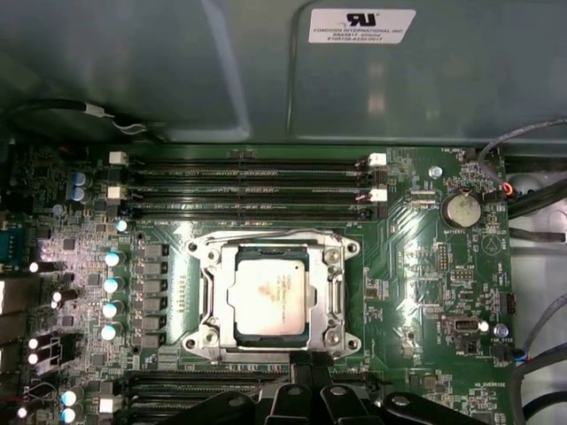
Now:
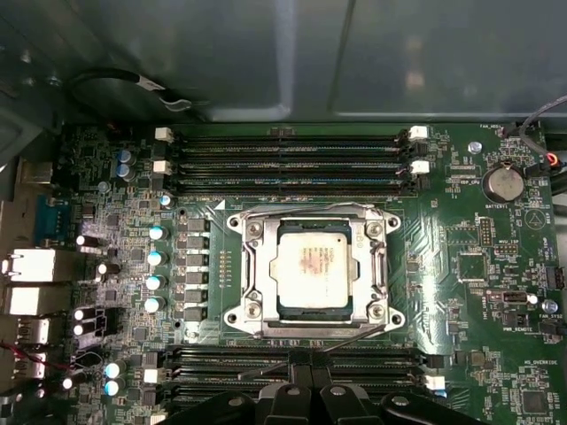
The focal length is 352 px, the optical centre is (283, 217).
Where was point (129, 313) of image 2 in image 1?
[87, 339]
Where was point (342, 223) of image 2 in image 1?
[300, 249]
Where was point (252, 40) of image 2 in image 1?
[197, 76]
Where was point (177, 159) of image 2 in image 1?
[134, 183]
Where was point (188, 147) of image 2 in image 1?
[145, 169]
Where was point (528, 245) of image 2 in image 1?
[483, 271]
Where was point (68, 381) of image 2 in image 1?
[23, 410]
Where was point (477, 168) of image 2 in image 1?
[437, 193]
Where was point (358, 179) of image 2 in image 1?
[318, 204]
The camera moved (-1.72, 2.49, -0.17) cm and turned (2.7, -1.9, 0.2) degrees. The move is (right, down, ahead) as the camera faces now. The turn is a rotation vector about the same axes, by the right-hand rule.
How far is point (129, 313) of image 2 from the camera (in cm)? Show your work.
Match in image 1: (87, 339)
Lens distortion: small
Without the rotation = (87, 339) rotated by (-2.7, 1.9, -0.2) degrees = (99, 356)
Shift in y = 356 - 313 = 43 px
Pixels from centre = 356 - 217 = 139 px
Depth = (focal length * move down - pixels from centre * move ahead) / shift = (352 * 2.49 - 139 * (-0.17)) / 43 = (876.48 - (-23.63)) / 43 = 900.11 / 43 = 20.9 cm
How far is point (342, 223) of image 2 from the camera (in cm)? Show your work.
Match in image 1: (300, 249)
Lens distortion: small
Without the rotation = (300, 249) rotated by (-2.7, 1.9, -0.2) degrees = (312, 266)
Shift in y = 266 - 223 = 43 px
Pixels from centre = 266 - 217 = 49 px
Depth = (focal length * move down - pixels from centre * move ahead) / shift = (352 * 2.49 - 49 * (-0.17)) / 43 = (876.48 - (-8.33)) / 43 = 884.81 / 43 = 20.6 cm
